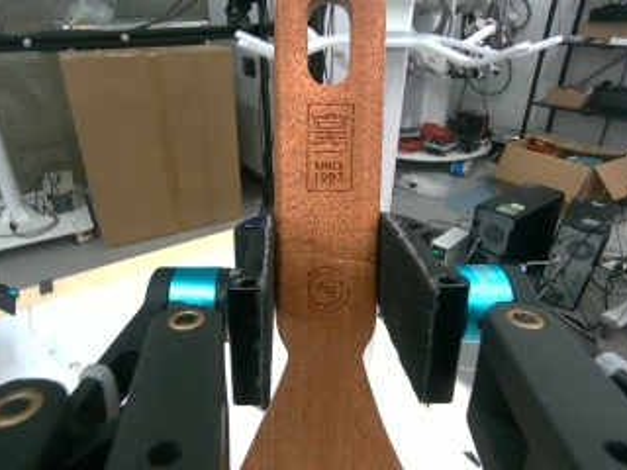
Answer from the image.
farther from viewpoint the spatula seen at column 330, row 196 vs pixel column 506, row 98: Pixel column 506, row 98
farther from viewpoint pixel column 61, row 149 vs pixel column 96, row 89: Pixel column 61, row 149
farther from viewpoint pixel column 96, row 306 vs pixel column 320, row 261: Pixel column 96, row 306
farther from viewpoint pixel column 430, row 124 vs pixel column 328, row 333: Pixel column 430, row 124
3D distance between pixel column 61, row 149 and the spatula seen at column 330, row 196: 2.85 m
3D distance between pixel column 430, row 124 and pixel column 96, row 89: 2.11 m
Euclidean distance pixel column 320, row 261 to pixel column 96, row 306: 0.68 m
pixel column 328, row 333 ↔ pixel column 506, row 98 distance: 3.51 m
